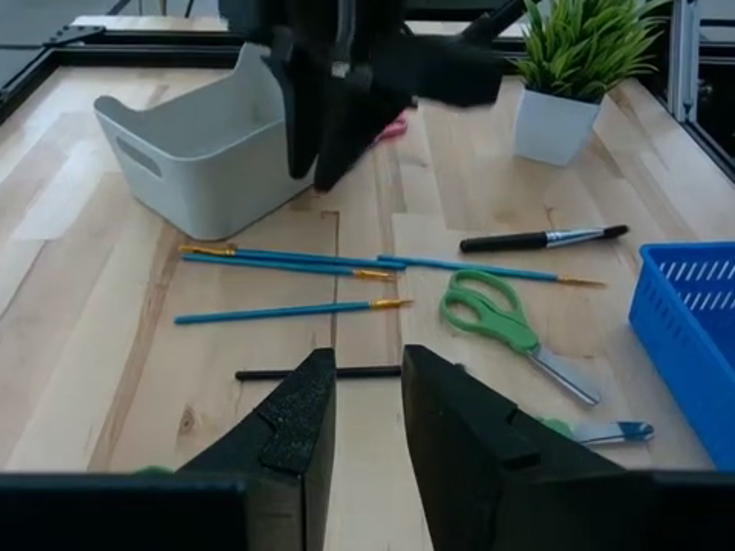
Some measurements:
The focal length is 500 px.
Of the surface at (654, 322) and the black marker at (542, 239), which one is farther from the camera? The black marker at (542, 239)
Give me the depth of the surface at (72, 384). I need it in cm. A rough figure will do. 29 centimeters
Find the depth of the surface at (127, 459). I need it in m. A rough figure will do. 0.26 meters
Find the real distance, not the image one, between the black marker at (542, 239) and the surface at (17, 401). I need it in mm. 380 millimeters
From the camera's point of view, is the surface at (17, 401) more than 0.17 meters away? Yes
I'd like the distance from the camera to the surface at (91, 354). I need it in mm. 302 millimeters
